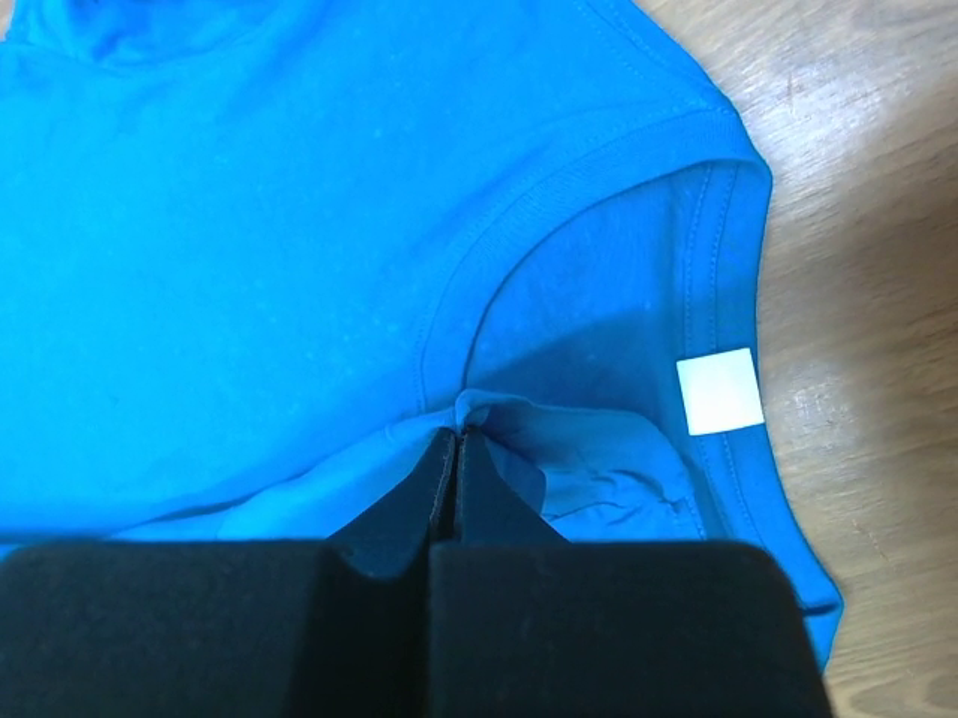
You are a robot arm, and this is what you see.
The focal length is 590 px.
- the white label at pixel (720, 385) grip opening (metres): 0.024
- nearer item, the t-shirt at pixel (315, 232) vs the white label at pixel (720, 385): white label
- measured distance the white label at pixel (720, 385) to the t-shirt at pixel (315, 232) (metres): 0.163
